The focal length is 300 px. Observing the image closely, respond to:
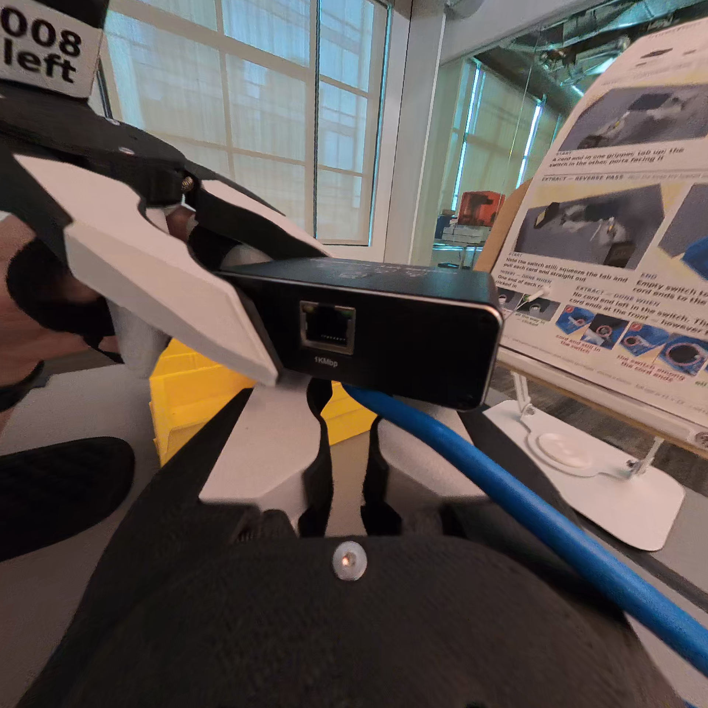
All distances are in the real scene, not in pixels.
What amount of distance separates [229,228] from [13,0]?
92 millimetres

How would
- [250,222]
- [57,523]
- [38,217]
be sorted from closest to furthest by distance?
[38,217] → [250,222] → [57,523]

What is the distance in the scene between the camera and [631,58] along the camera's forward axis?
0.346m

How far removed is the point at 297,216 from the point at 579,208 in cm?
296.7

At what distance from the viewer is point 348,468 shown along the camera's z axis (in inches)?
13.97

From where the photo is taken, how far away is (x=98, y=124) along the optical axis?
127mm

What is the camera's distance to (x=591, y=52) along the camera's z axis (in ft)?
9.580

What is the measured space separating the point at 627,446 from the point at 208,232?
2188 mm

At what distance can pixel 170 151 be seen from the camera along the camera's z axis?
142mm

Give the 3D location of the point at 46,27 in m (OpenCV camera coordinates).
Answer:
(-0.115, -0.122, 0.111)

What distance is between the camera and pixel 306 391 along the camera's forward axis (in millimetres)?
95

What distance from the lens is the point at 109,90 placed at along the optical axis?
6.296 feet

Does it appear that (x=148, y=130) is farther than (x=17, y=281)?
Yes

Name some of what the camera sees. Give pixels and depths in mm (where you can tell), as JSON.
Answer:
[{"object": "blue ethernet cord", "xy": [536, 509]}, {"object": "switch", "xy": [402, 325], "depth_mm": 72}]

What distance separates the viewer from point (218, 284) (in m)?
0.082

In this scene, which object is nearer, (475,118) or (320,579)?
(320,579)

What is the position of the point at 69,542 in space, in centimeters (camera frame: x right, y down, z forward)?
(-24.5, 16.2, 25.6)

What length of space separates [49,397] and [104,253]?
0.530 meters
